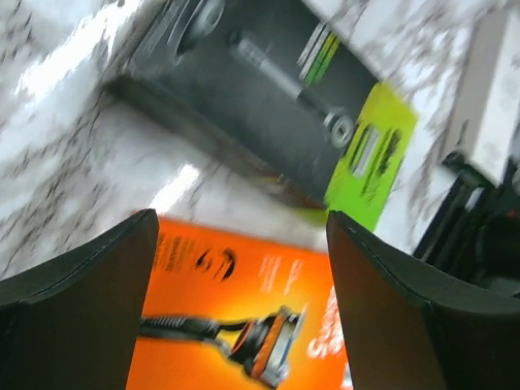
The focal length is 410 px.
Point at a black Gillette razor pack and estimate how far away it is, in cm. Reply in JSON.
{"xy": [233, 63], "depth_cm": 20.6}
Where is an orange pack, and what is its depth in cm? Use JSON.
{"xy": [240, 323], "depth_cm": 24.7}
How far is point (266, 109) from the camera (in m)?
0.217
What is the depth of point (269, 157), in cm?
21.9
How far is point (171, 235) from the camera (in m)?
0.222
